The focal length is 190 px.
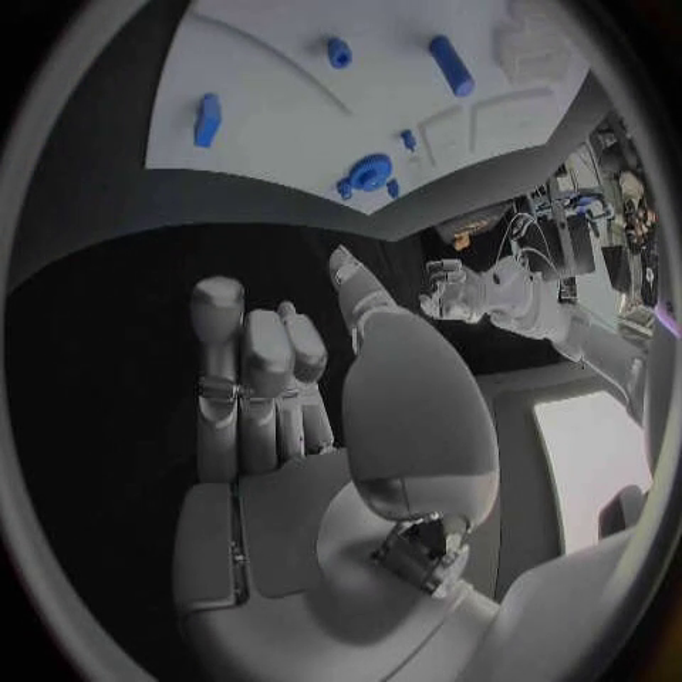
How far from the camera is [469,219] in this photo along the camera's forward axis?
1128 mm

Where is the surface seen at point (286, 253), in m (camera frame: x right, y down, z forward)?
(-0.196, -0.273, 0.705)

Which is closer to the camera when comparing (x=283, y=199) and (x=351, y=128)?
(x=351, y=128)

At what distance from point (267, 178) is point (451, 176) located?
1.104 ft

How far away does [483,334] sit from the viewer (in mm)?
2259

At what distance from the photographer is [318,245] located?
2.804 ft

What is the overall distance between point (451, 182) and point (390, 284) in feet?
3.63

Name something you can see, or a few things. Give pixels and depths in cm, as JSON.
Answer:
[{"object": "disc", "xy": [374, 171], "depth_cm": 20.7}]

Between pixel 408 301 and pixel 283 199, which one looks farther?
pixel 408 301

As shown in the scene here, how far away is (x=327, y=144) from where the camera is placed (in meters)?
0.16

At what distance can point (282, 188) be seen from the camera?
0.690ft

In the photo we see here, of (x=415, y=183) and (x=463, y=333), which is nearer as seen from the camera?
(x=415, y=183)

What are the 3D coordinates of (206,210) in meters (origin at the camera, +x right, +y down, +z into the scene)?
(-0.161, -0.129, 0.184)

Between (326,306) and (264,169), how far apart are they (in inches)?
26.84

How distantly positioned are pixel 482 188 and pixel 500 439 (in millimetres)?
1941

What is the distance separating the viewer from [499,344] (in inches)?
82.50

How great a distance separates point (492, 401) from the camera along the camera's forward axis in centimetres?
185.3

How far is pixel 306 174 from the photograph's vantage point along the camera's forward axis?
197mm
